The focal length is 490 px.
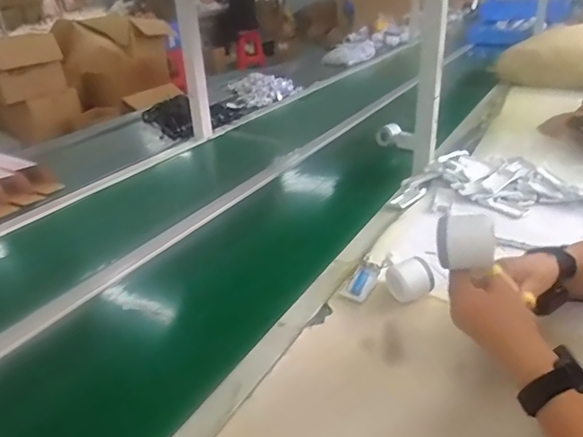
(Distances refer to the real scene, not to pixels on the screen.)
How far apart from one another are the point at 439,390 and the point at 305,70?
1.902 m

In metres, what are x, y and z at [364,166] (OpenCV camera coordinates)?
(0.204, -0.147, 1.371)

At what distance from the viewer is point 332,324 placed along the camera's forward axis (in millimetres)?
685

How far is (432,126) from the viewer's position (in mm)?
1066

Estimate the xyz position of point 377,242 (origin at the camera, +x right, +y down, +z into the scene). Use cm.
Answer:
(15.1, 4.1, 85.8)

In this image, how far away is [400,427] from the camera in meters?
0.548

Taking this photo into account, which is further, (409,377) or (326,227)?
(326,227)

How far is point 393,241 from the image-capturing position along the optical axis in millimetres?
852

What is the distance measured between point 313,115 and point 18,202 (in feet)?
3.610

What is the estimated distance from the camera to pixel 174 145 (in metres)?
1.410

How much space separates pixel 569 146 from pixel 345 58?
1.201m

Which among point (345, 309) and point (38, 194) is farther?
point (38, 194)

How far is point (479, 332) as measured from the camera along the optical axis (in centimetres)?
51.7

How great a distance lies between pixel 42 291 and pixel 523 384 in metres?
1.331

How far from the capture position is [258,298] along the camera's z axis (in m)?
1.541

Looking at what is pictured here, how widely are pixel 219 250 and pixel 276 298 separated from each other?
235 mm

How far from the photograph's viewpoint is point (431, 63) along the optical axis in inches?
39.49

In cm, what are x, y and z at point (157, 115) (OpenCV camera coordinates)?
(-45.4, -34.6, 164.9)

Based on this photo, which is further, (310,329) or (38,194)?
(38,194)

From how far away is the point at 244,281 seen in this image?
1.531 meters

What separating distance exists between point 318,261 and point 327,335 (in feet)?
2.764

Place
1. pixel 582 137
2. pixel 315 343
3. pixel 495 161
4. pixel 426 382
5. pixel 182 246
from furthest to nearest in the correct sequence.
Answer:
pixel 182 246
pixel 582 137
pixel 495 161
pixel 315 343
pixel 426 382

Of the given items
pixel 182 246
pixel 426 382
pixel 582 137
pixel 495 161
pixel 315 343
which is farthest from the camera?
pixel 182 246
